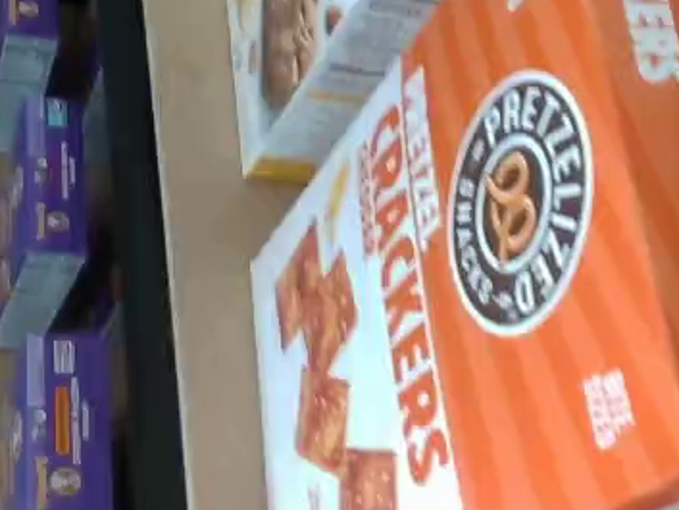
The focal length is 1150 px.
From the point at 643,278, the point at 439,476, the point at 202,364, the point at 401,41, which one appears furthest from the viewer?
the point at 202,364

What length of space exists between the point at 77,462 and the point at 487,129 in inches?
25.03

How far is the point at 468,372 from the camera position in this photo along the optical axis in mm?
258

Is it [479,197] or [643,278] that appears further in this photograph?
[479,197]

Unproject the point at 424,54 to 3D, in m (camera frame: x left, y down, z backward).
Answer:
(-0.021, -0.051, -0.295)

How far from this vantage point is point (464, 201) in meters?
0.266

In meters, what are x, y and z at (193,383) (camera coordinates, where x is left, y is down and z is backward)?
(0.049, 0.043, -0.391)

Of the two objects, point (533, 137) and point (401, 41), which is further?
point (401, 41)

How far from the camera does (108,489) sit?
2.722ft

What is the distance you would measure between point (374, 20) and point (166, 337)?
0.137m

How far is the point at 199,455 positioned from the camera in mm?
381

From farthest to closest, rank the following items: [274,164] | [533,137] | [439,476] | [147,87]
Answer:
[147,87]
[274,164]
[439,476]
[533,137]

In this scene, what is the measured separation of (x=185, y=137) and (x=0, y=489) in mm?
611

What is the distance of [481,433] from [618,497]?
0.049 m

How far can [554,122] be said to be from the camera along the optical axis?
0.769ft

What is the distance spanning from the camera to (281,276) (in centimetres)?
38.2

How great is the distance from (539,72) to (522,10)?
1.8 centimetres

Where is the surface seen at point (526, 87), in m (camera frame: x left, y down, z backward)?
(-0.040, -0.036, -0.246)

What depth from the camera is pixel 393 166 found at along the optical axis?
11.99 inches

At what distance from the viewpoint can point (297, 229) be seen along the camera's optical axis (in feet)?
1.225

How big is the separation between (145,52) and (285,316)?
0.159 m

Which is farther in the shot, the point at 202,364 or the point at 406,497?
the point at 202,364

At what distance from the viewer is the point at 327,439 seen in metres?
0.332
